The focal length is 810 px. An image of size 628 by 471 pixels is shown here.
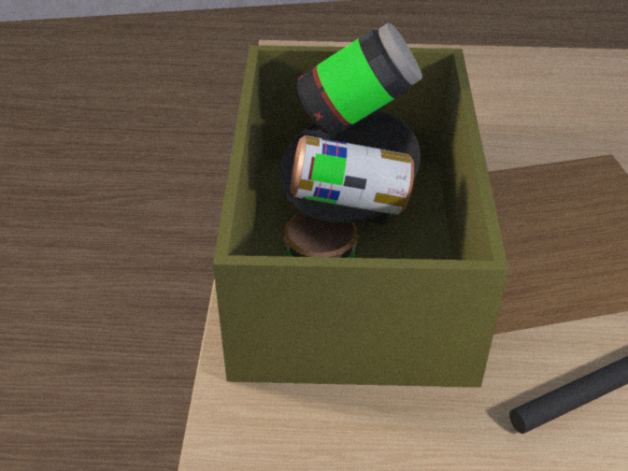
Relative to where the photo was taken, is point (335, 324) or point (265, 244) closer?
point (335, 324)

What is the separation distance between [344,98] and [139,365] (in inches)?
47.67

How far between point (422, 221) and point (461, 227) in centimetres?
11.1

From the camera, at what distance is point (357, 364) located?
2.650 ft

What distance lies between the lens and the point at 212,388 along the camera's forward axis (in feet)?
2.712

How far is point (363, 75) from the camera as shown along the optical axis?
2.964 feet

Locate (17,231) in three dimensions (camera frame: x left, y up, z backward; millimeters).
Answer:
(834, 12, -2285)

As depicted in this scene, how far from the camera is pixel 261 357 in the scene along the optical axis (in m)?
0.804

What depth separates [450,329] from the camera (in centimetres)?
76.7

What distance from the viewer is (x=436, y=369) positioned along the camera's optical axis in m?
0.809

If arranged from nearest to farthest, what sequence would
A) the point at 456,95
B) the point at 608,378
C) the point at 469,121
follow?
the point at 608,378
the point at 469,121
the point at 456,95

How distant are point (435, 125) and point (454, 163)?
0.370 feet

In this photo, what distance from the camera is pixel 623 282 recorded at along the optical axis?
935mm

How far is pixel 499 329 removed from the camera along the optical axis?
0.883m

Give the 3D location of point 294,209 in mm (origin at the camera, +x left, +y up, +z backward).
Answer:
(24, 32, -1024)

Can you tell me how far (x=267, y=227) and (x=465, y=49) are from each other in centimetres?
53.1

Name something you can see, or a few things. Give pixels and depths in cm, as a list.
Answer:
- jar (358, 79): 90.6 cm
- can (320, 238): 93.4 cm

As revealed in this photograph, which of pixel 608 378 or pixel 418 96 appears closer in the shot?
pixel 608 378
